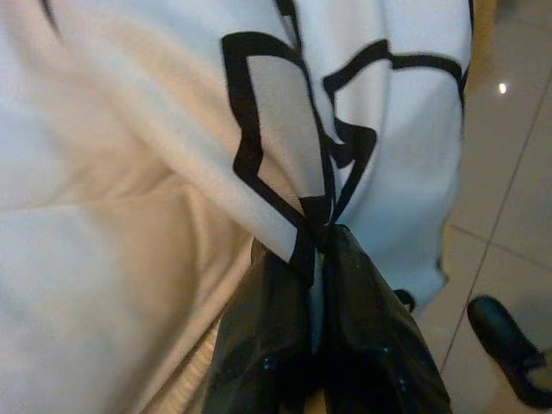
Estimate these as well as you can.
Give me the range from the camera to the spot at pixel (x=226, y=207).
Roughly 2.7in.
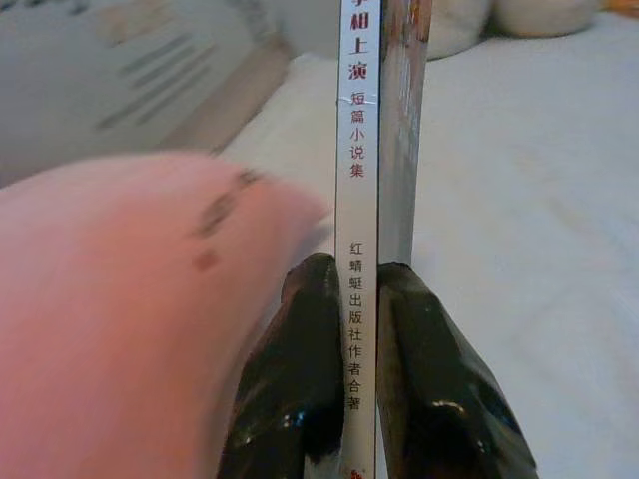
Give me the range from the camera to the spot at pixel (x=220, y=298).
Roughly 10.3in.
